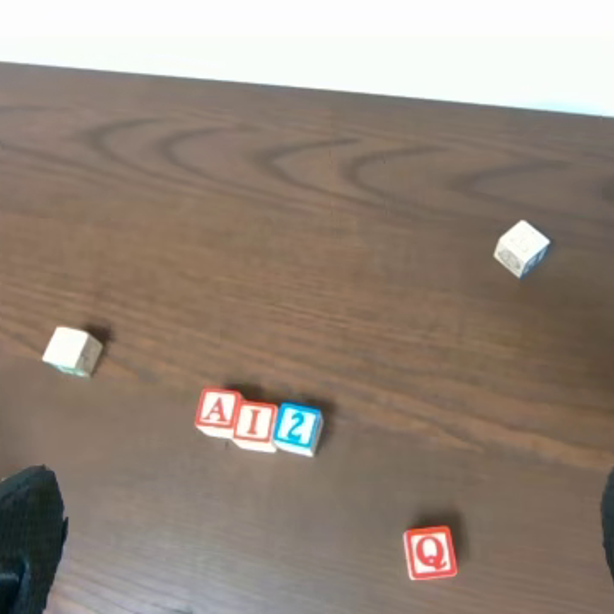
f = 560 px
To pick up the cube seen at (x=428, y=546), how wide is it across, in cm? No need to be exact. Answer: ~3 centimetres
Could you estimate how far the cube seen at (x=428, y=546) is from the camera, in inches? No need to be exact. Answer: ~14 inches
